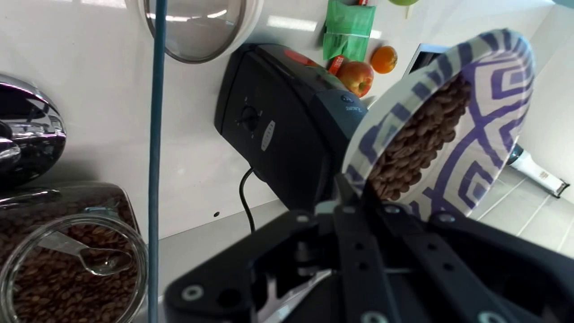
Prompt: Give the depth of point x=547, y=36 relative to the camera. A rough figure will do.
Response: 1.19 meters

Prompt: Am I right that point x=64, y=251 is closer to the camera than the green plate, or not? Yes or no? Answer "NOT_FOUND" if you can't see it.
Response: NOT_FOUND

Prompt: between point x=379, y=92 and point x=461, y=162 which is further from camera
Response: point x=379, y=92

Prompt: Give a pixel on a patterned plate, and its distance along the optical axis in m. Answer "NOT_FOUND" if you can't see it.
Response: x=486, y=121, 0.20 meters

